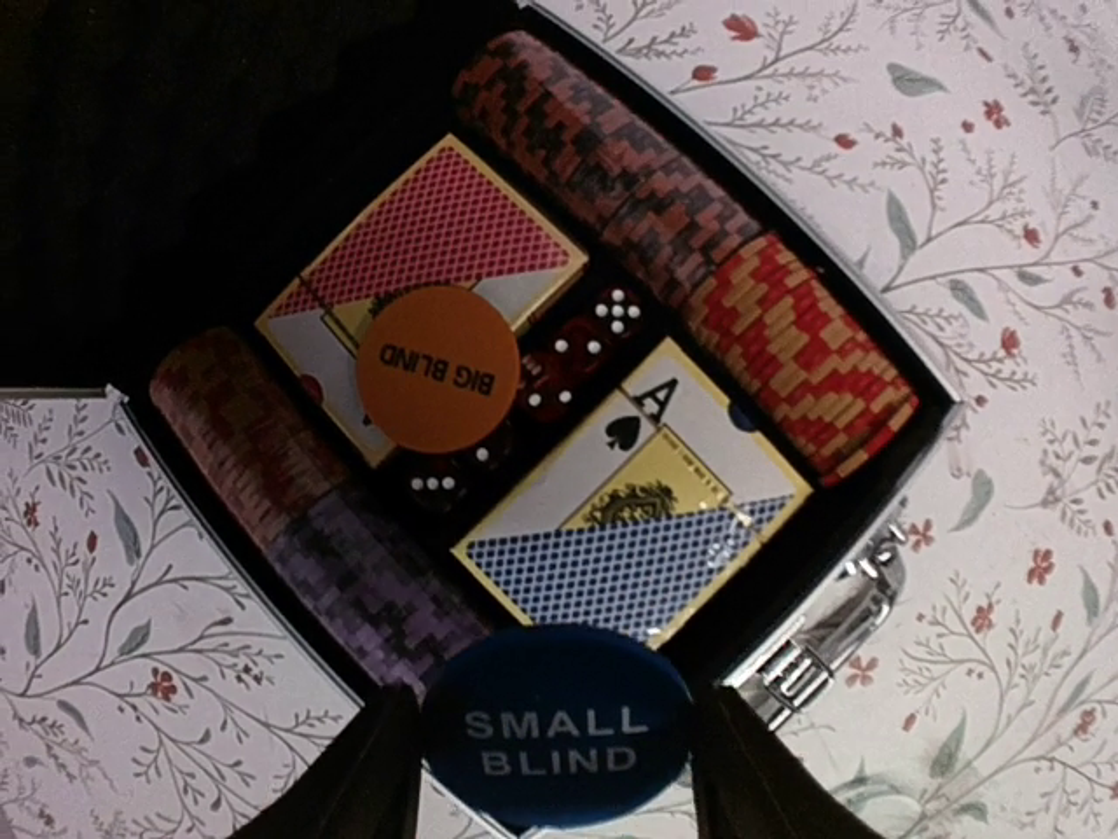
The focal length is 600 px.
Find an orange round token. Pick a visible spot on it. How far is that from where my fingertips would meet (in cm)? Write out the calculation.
Where the fingertips would meet: pixel (556, 713), depth ≈ 9.4 cm
Orange round token: pixel (441, 353), depth ≈ 16.9 cm
Ahead = object depth - fingertip depth = 16.9 - 9.4 = 7.5 cm
Right of the fingertips ≈ -3.3 cm
Down from the fingertips ≈ -6.8 cm
Distance = √(ahead² + right² + down²) = √(7.5² + (-3.3)² + (-6.8)²) = 10.6 cm
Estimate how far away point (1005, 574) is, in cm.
18.5
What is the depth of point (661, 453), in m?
0.17
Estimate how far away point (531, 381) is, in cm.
17.8
